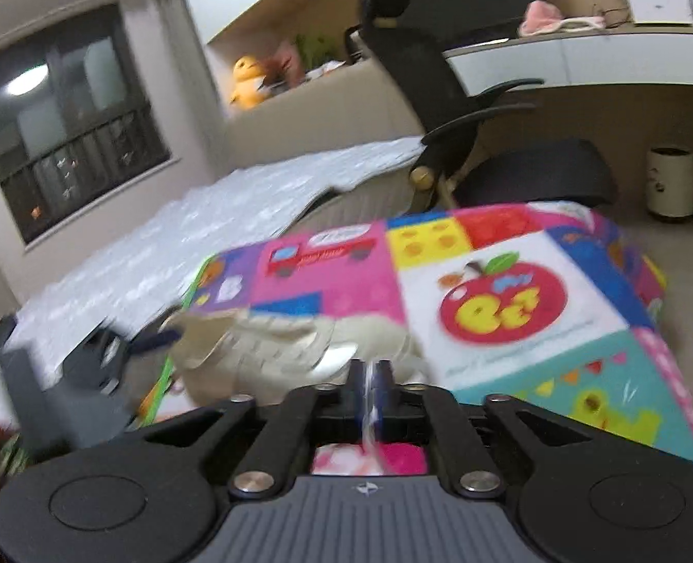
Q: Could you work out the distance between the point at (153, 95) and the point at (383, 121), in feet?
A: The point at (383, 121) lies at a distance from the point at (153, 95) of about 7.2 feet.
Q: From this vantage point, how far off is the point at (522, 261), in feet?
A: The z-distance from the camera to the point at (522, 261) is 1.3 feet.
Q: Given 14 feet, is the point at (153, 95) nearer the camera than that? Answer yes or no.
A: yes
